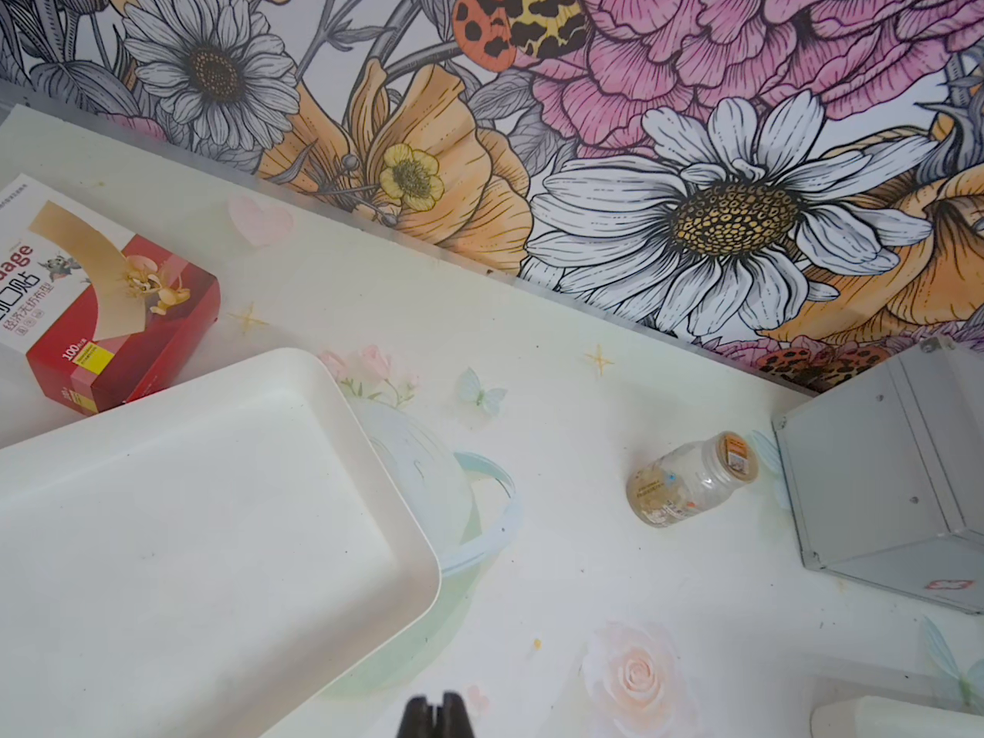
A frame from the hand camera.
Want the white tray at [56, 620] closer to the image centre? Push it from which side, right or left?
left

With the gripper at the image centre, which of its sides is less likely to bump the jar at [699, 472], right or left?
left

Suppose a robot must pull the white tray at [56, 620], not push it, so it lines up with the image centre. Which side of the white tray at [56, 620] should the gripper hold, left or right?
right

